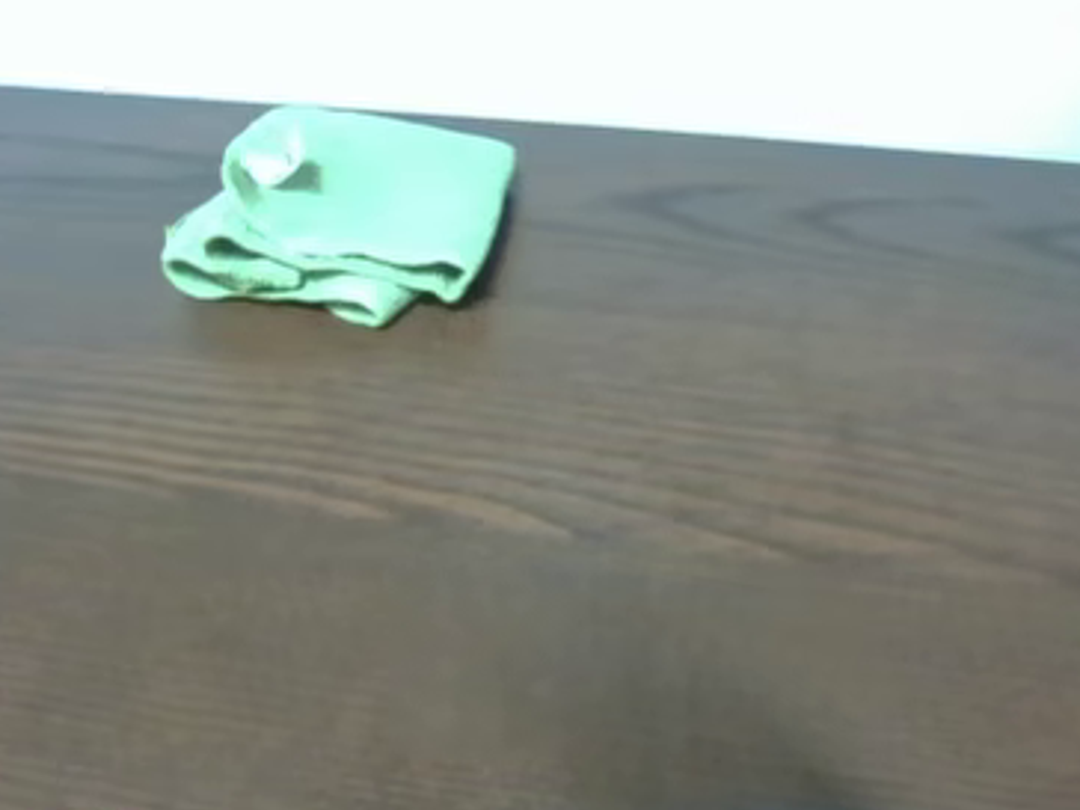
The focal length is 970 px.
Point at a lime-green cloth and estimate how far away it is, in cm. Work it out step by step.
Position in the image: (351, 218)
Edges: (217, 195), (490, 239)
Apparent size = sqrt((490 - 217)**2 + (239 - 195)**2) = 277 px
Actual size ~ 11.9 cm
Depth = focal length * actual size / apparent size = 970 * 11.9 / 277 = 41.7 cm
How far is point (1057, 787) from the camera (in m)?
0.261
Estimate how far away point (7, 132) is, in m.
0.549
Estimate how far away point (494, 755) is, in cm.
26.4
